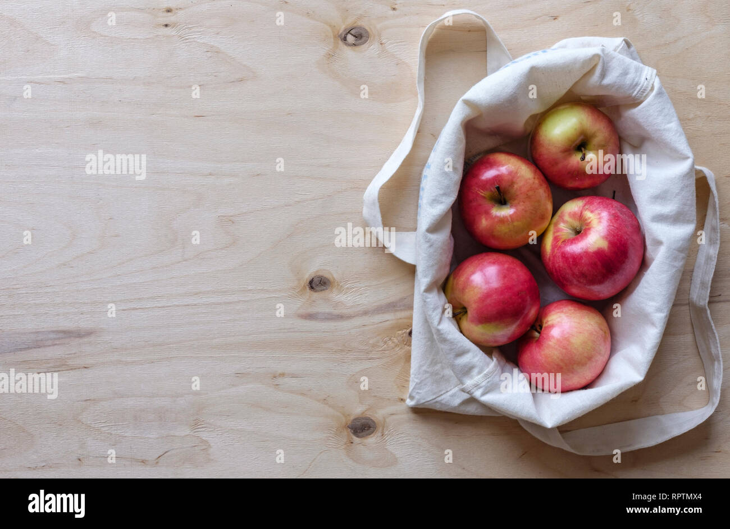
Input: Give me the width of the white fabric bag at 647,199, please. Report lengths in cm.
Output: ~32.0 centimetres
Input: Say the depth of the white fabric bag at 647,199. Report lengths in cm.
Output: ~54.1 centimetres
